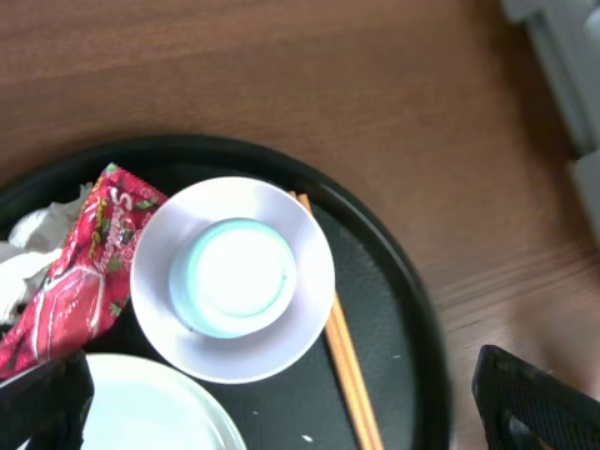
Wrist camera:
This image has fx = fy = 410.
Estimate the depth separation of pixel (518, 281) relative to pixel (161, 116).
Approx. 2.4 inches

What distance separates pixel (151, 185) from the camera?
Approx. 11.0 inches

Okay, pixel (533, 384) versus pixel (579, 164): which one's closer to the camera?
Pixel (533, 384)

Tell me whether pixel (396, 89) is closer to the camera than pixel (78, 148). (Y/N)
N

